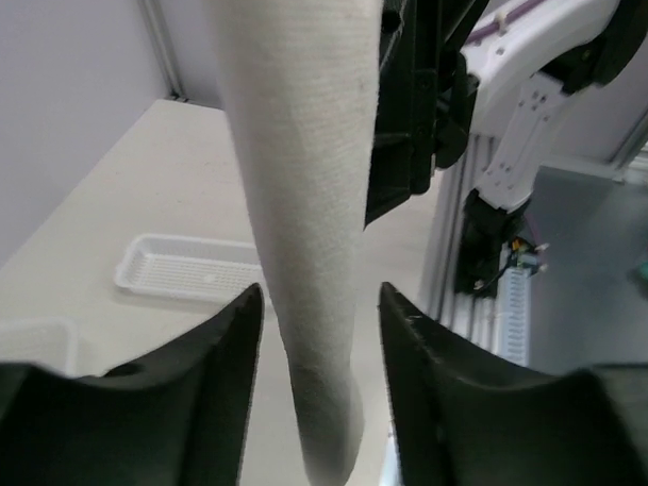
- Q: distance between the surface at (119, 123) and the surface at (533, 330)? [millimetres] Roughly is fine. Just the number.
= 915
- Relative to the camera, is the surface at (590, 187) nearer than the surface at (533, 330)?
= no
- camera distance: the surface at (165, 308) less than the surface at (119, 123)?
= yes
- Say the depth of the surface at (169, 337). [millimetres] Roughly is fine. Just the number.
= 636
- What is the distance between the surface at (83, 313) and the surface at (169, 337), measured point to point? [millimetres] Roughly is fine. Just the number.
= 154
- camera to the surface at (225, 234) distance pls
[millimetres] Roughly is fine. Just the number.
= 755
- What's the camera depth reading for the surface at (83, 313)? [millimetres] Roughly is fine. Just the number.
= 660
- The surface at (165, 308) to the surface at (590, 187), how far? [millimetres] Roughly is fine. Just the number.
= 821
